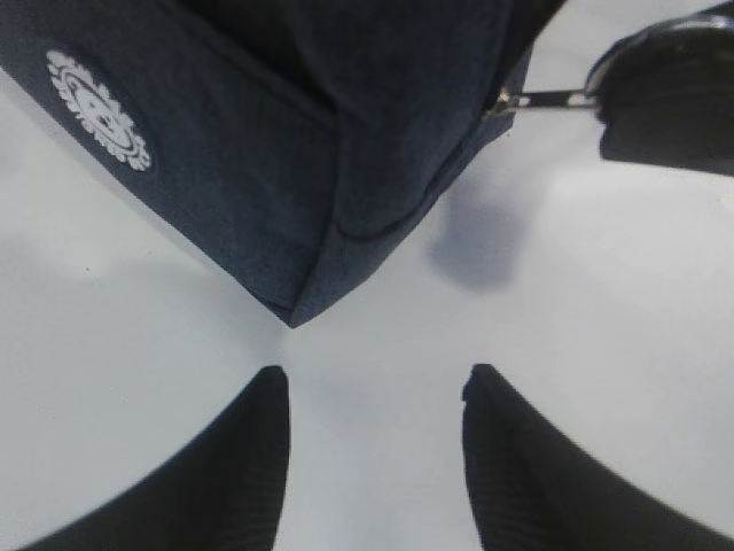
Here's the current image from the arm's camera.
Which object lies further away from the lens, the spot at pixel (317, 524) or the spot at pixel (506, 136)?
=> The more distant is the spot at pixel (506, 136).
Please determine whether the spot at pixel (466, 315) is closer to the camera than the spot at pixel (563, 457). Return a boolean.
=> false
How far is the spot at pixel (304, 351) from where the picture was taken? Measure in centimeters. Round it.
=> The camera is 21 cm from the spot at pixel (304, 351).
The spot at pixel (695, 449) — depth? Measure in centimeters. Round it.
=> 21 cm.
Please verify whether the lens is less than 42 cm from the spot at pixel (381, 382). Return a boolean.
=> true
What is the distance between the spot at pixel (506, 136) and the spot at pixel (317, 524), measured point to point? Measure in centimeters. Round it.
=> They're about 17 cm apart.
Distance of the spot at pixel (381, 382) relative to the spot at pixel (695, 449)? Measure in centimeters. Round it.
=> Best guess: 12 cm.
